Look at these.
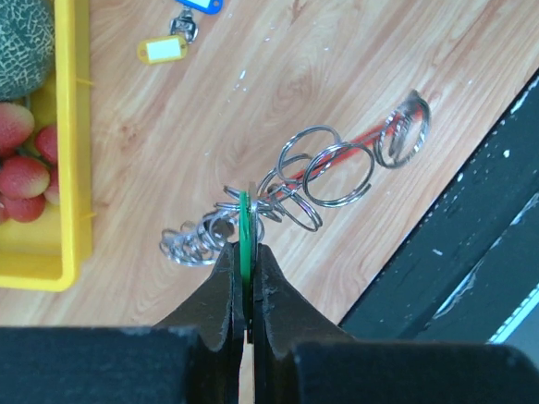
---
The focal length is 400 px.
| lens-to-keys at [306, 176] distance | 0.377 m. |
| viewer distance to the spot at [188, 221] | 0.390 m. |
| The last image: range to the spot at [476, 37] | 0.353 m. |
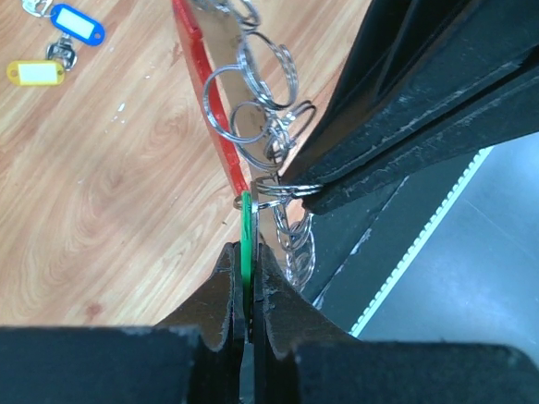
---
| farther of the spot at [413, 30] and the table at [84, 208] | The table at [84, 208]. |
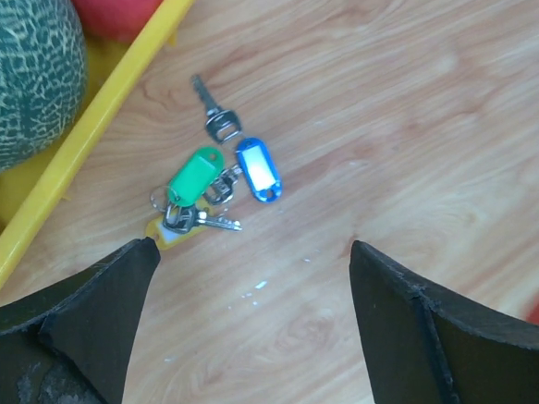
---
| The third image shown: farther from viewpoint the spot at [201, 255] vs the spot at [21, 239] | The spot at [201, 255]. |
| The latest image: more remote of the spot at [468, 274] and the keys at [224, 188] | The spot at [468, 274]. |
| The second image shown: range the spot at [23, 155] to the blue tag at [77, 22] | 0.130 m. |
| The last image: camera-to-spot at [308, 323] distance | 0.291 m. |
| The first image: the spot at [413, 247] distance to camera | 0.378 m. |
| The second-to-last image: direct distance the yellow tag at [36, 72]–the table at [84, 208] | 0.130 m. |
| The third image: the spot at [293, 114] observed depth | 0.302 m. |
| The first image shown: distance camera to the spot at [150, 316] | 0.406 m. |
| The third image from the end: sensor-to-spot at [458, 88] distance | 0.359 m. |
